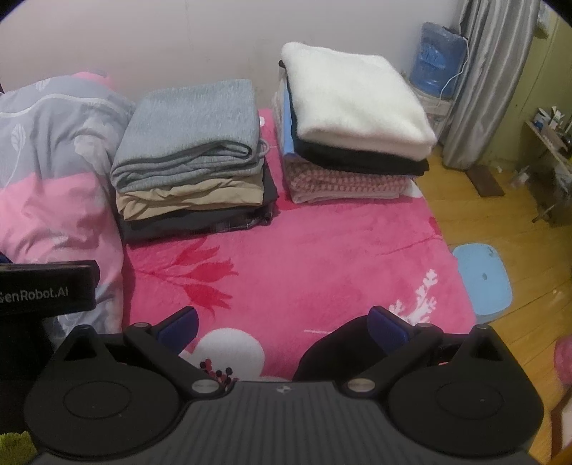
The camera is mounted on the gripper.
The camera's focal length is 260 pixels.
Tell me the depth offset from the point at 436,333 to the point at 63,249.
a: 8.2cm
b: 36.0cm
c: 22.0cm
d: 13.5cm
c
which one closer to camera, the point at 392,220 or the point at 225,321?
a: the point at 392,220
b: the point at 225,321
b
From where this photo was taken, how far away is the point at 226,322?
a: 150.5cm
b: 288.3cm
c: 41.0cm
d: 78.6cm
c
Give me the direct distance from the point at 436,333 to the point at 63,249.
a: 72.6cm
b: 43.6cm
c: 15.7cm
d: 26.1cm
b
